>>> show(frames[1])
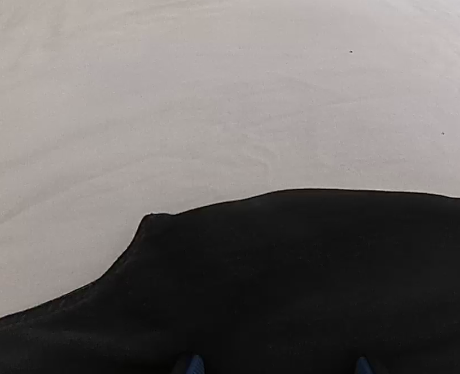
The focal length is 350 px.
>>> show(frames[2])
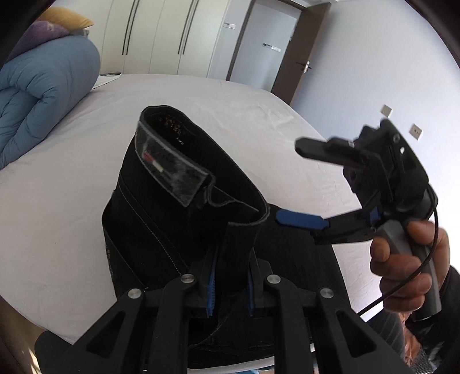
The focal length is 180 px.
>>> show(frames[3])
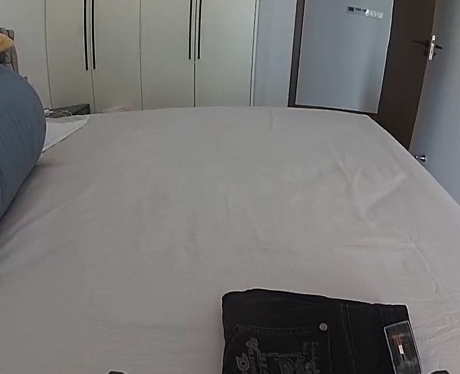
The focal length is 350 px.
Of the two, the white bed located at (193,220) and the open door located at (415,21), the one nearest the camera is the white bed.
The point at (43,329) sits 45.6 centimetres from the camera.
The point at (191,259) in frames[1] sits 12.9 centimetres from the camera.
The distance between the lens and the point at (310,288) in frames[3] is 52.9 centimetres.
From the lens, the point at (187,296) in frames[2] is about 6.6 centimetres away.
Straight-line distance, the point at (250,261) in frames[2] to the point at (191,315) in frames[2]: 4.2 centimetres.
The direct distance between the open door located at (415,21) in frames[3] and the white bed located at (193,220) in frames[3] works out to 206.4 centimetres.
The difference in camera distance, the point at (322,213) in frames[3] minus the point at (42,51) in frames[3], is -145.2 centimetres.
